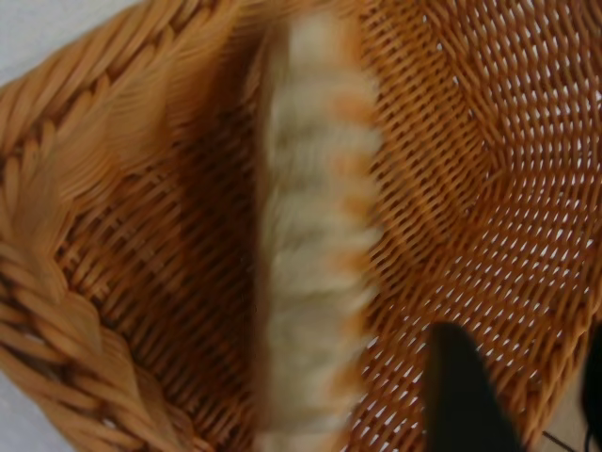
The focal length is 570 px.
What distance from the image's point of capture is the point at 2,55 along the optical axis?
201mm

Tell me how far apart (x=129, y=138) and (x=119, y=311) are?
2.65 inches

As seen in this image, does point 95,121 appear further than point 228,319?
No

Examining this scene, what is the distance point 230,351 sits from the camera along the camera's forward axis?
10.05 inches

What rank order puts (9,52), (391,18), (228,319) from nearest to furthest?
(9,52), (228,319), (391,18)

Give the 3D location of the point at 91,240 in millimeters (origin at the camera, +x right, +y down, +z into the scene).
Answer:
(-82, 3, 219)

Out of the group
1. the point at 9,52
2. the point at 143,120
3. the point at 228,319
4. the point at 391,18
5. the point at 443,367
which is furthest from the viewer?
the point at 391,18

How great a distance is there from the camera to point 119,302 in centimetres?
22.5

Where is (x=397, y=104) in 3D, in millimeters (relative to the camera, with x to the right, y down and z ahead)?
(50, -72, 324)

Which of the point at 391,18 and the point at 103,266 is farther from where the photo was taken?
the point at 391,18

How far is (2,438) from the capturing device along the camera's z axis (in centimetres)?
20.1

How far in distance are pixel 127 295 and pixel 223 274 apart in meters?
0.04

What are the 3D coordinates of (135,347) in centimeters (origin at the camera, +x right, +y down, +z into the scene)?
(-6.8, 4.5, 22.9)

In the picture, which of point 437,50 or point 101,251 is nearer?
point 101,251

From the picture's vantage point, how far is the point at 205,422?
0.814ft

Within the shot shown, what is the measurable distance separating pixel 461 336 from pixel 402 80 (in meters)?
0.24

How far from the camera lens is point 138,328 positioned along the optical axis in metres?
0.23

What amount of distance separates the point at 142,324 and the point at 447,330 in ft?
0.48

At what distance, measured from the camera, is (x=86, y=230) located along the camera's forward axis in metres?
0.22

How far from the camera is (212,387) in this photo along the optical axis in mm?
250

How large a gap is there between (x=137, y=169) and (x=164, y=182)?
1.2 cm

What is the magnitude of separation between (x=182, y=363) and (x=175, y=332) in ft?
0.04

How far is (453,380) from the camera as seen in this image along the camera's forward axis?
3.92 inches
